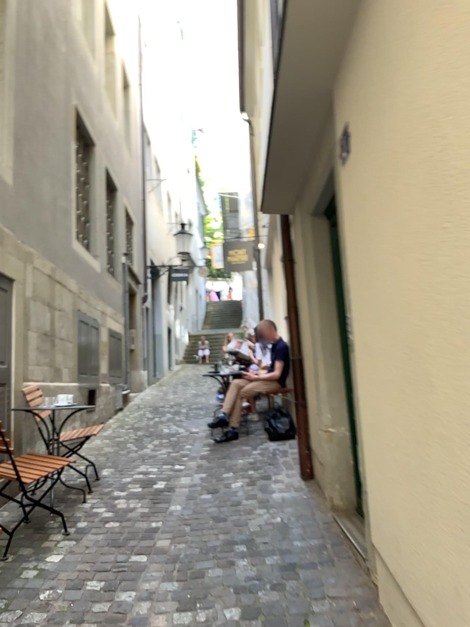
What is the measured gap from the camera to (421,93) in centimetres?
148

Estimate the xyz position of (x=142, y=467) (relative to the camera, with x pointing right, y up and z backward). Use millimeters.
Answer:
(-877, -1456, -4926)

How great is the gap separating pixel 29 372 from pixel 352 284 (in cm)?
328

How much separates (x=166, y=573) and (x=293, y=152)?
2.56 m

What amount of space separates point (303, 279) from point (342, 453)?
132cm

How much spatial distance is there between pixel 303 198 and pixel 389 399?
2.46 metres

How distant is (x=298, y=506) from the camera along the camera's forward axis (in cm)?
367

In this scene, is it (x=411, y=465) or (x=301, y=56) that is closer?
(x=411, y=465)

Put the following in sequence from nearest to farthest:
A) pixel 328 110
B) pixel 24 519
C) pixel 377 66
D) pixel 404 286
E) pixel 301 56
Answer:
pixel 404 286 → pixel 377 66 → pixel 301 56 → pixel 328 110 → pixel 24 519

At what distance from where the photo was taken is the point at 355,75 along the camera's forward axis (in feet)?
7.26

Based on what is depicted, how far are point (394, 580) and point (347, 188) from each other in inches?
66.2

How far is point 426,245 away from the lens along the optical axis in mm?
1493

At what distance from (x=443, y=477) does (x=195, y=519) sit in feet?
8.04

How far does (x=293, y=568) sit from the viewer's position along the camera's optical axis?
2.74 m

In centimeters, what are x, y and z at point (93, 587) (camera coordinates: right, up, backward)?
(-72, -139, -266)

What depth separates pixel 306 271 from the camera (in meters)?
3.98

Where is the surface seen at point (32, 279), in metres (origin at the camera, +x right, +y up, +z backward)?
(-1.84, 0.29, -4.75)

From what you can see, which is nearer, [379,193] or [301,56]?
[379,193]

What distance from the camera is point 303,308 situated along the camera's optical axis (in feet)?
13.1

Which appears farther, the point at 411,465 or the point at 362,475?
the point at 362,475

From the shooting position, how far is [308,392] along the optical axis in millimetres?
3932

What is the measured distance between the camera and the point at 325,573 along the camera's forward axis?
267 centimetres

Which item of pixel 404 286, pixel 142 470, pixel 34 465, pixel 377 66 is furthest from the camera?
pixel 142 470
